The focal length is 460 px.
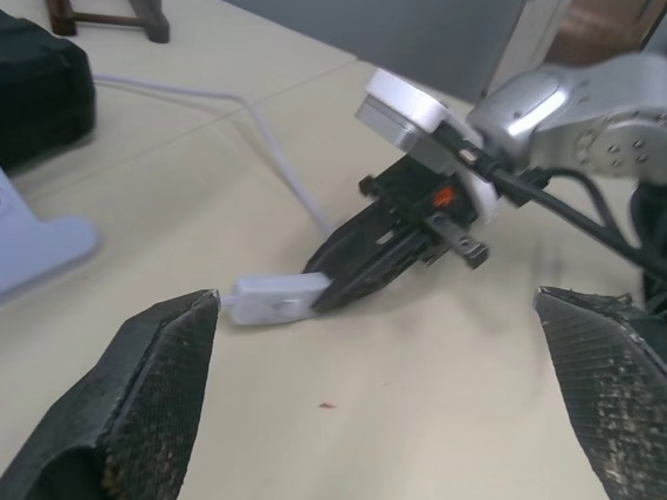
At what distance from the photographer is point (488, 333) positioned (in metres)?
0.287

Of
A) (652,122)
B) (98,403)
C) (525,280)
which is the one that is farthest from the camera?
(525,280)

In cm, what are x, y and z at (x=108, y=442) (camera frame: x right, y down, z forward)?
(-2.8, 2.4, 5.6)

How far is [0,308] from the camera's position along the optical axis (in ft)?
0.740

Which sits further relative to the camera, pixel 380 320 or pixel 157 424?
pixel 380 320

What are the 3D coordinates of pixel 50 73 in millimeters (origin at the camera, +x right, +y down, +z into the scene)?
(-182, -114, 299)

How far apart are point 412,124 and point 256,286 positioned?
0.109m

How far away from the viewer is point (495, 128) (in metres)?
0.262

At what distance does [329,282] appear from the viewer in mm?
257

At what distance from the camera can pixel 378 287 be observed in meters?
0.264

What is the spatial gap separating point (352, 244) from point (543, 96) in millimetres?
136

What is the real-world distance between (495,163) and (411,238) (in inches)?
2.29

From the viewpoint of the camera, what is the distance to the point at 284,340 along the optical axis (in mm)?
244

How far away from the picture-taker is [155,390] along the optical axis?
0.067 meters

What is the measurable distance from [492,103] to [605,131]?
0.064m

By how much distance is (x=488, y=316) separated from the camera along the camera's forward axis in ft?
0.975

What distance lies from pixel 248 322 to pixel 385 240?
0.284ft

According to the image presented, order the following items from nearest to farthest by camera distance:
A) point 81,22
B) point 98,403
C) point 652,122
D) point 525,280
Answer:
point 98,403, point 652,122, point 525,280, point 81,22

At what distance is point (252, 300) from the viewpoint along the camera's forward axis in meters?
0.235

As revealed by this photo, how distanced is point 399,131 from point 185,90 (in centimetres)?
29.7

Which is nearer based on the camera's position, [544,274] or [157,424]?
[157,424]

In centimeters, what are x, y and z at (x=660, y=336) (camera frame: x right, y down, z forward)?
(4.9, 1.3, 6.8)
